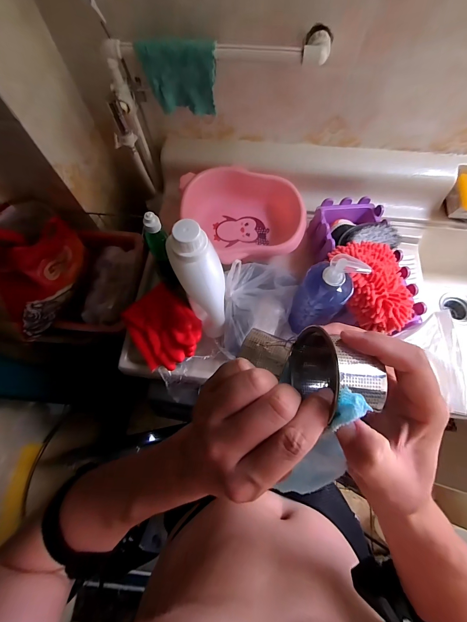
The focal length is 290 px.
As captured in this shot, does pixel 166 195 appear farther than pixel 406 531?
Yes

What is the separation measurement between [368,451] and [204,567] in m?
0.272

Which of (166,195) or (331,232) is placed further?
(166,195)

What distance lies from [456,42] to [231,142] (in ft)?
1.541

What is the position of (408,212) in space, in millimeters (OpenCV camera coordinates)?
(479, -269, 783)

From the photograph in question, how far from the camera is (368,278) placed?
520mm

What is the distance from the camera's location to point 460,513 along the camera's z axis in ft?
3.715

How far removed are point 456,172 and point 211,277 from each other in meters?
0.674

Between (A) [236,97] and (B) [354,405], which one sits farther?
(A) [236,97]

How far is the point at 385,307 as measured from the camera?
507 millimetres

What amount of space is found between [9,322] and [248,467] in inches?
26.15

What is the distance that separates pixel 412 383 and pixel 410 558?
0.177m

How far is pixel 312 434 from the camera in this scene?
0.170m

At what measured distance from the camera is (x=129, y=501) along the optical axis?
0.255 m

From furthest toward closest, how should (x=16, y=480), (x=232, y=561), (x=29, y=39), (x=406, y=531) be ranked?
1. (x=16, y=480)
2. (x=29, y=39)
3. (x=232, y=561)
4. (x=406, y=531)

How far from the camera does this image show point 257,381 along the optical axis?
0.594 feet

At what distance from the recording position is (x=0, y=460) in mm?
876

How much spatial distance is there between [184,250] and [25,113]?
407 mm

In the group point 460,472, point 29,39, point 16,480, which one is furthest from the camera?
point 460,472

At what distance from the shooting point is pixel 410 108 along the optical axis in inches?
25.18

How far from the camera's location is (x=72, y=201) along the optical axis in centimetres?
69.3

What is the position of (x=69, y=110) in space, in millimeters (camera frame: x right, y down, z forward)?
(-363, -445, 635)

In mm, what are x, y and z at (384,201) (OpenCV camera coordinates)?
(424, -307, 807)
